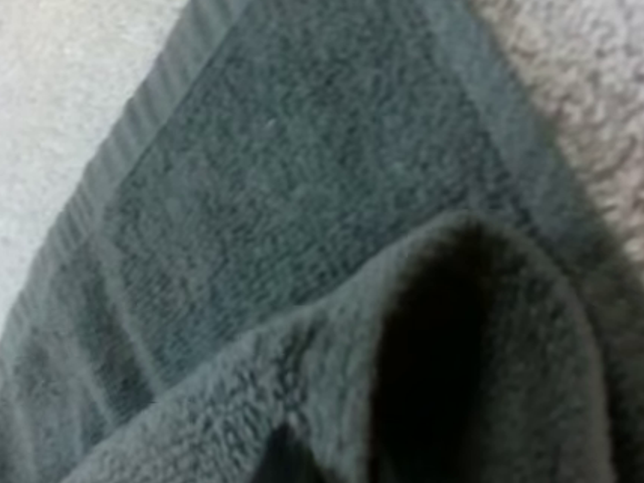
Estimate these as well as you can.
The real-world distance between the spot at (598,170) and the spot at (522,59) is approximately 20 millimeters.
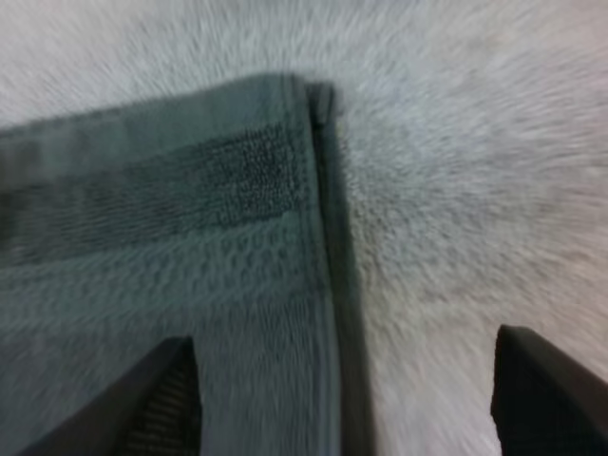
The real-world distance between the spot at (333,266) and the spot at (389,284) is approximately 18 millimeters.
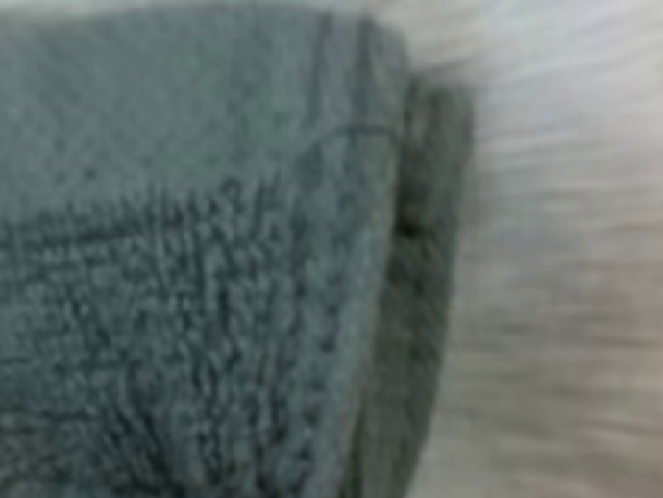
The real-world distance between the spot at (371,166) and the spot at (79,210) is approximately 32 millimeters.
